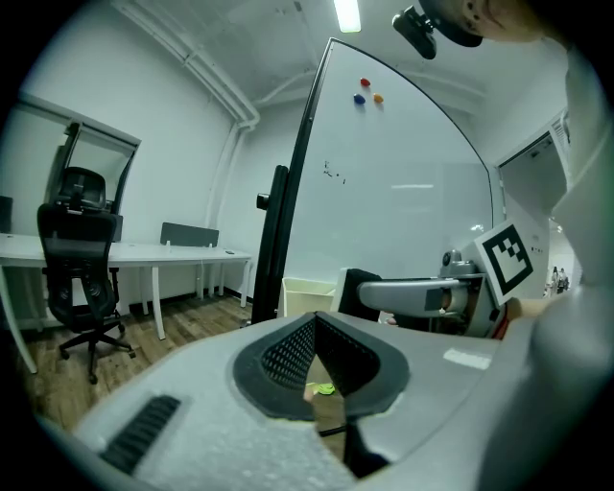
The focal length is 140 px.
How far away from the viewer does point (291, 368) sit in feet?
0.231

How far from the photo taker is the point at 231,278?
2.030 meters

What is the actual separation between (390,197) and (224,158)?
2406 millimetres

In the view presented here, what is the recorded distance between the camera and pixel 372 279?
0.509 feet

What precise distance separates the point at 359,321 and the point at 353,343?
2.4cm

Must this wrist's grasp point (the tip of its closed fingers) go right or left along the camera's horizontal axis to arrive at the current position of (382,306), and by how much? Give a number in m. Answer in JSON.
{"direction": "right", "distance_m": 0.061}

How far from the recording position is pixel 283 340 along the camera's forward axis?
0.069 m

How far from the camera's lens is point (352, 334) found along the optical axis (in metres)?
0.073

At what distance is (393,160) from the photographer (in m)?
0.268

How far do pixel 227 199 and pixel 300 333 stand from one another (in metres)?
2.431

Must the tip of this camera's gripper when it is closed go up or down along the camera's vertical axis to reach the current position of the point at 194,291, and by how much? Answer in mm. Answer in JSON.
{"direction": "down", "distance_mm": 593}

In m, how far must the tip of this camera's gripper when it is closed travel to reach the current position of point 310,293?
0.075

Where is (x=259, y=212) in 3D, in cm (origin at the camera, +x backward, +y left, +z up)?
(-192.2, 70.7, 43.4)

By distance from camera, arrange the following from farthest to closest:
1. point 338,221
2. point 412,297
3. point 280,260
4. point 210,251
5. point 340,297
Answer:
1. point 210,251
2. point 338,221
3. point 280,260
4. point 340,297
5. point 412,297

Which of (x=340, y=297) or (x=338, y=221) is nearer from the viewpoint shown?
(x=340, y=297)

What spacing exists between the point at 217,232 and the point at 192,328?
1.260 m

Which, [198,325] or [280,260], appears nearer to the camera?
[280,260]

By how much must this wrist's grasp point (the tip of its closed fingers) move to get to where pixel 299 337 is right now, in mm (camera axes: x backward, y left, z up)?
(29, 15, -5)

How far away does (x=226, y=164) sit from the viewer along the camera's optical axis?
1871 millimetres

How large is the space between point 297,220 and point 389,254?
19.3cm

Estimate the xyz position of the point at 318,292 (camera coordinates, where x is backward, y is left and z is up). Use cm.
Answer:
(-22.4, -1.3, -7.9)

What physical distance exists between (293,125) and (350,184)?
237.0cm

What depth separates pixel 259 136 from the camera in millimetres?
1951

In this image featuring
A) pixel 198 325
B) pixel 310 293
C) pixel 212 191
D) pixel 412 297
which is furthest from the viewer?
pixel 212 191

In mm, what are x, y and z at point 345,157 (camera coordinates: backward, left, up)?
(-238, -64, 157)

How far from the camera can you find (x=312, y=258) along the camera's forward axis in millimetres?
230

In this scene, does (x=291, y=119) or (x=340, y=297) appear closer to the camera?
(x=340, y=297)
